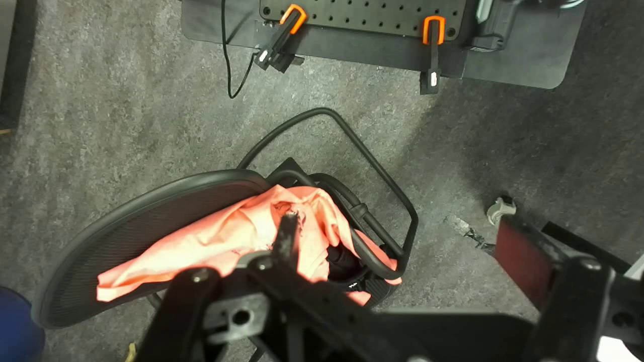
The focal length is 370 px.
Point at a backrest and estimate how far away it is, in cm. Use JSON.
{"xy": [166, 209], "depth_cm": 59.4}
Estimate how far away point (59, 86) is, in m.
1.711
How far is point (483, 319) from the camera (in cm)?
9.4
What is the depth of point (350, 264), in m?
0.892
